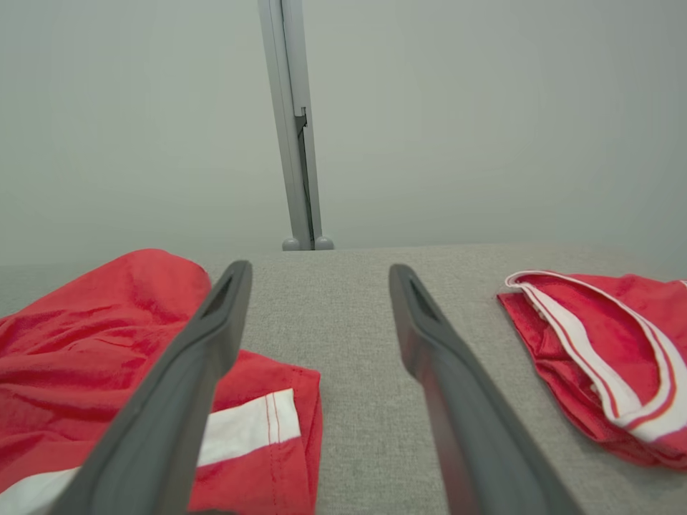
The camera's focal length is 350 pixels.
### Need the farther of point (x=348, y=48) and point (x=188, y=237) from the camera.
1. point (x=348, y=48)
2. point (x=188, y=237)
2

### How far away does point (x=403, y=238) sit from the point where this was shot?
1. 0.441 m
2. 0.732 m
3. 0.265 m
2

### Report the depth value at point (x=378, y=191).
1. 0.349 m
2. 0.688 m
2

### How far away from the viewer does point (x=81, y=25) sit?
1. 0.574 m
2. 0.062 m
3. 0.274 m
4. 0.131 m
1

